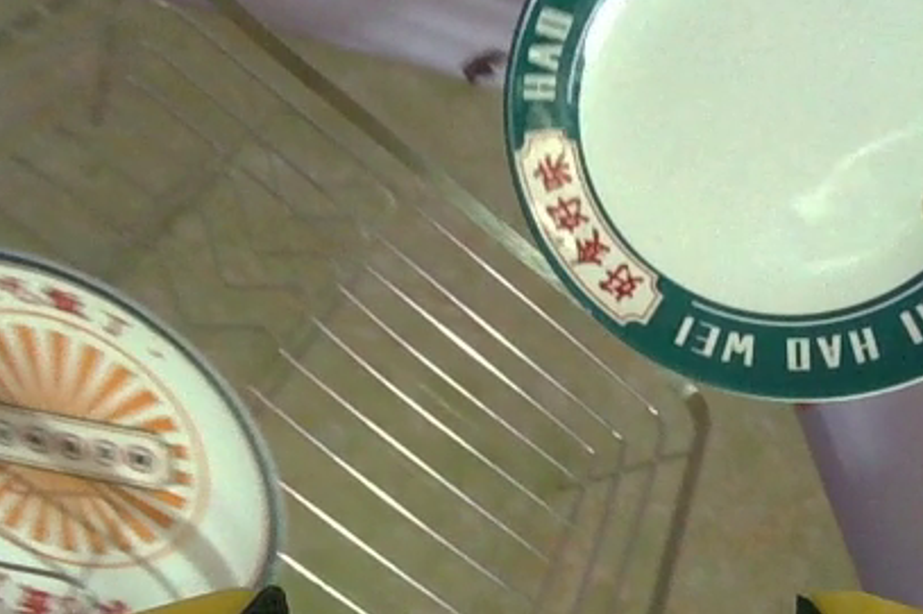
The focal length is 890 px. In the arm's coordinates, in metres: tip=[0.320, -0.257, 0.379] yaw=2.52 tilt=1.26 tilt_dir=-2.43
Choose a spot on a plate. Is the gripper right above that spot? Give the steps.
Plate: at (810, 12)
Where the gripper would land: below the picture
Error right in the picture: about 0.098 m
Error up in the picture: about 0.196 m
Picture right, in the arm's axes = (cos(yaw), sin(yaw)) = (cos(2.52), sin(2.52)) = (-0.813, 0.582)
Picture up, in the arm's axes = (-sin(yaw), cos(yaw)) = (-0.582, -0.813)
Move = error right * picture right + error up * picture up = 0.098 * (-0.813, 0.582) + 0.196 * (-0.582, -0.813) = (-0.194, -0.102) m
Target = tip + move = (0.320, -0.257) + (-0.194, -0.102) = (0.126, -0.359) m
Length of the move = sqrt((-0.194)^2 + (-0.102)^2) = 0.219 m
Lined up (within 0.02 m)? 0.219 >= 0.02, so no
